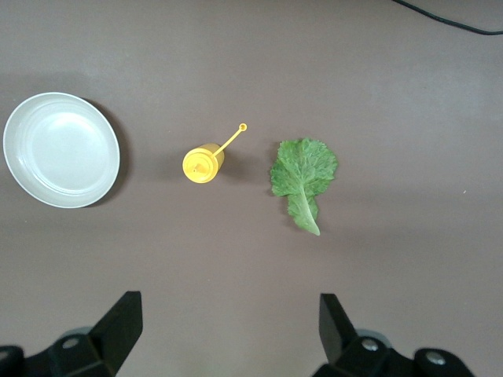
If the yellow squeeze bottle at x=203, y=161 drifted to the right in the image, would it gain clearance from the leaf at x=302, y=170?

No.

If a reach ended at the leaf instead of the yellow squeeze bottle at x=203, y=161, which way must the arm go to fix it, left or right?

Left.

